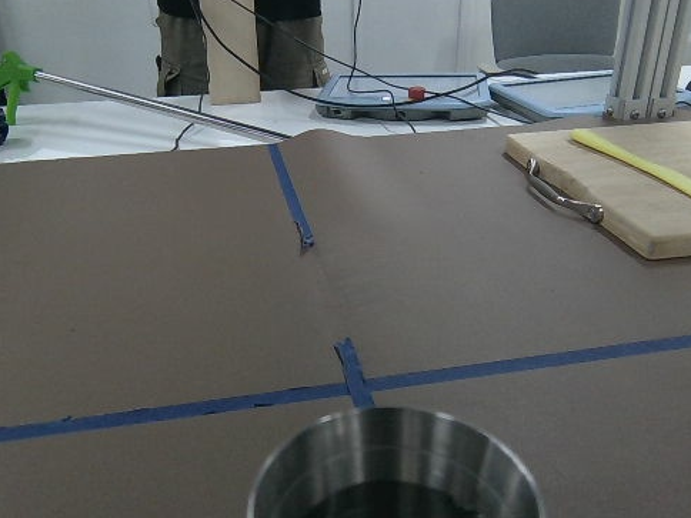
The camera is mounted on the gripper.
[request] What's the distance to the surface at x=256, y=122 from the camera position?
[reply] 112.6 centimeters
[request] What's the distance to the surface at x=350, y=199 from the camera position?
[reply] 53.5 centimeters
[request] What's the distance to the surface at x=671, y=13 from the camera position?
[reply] 66.3 centimeters
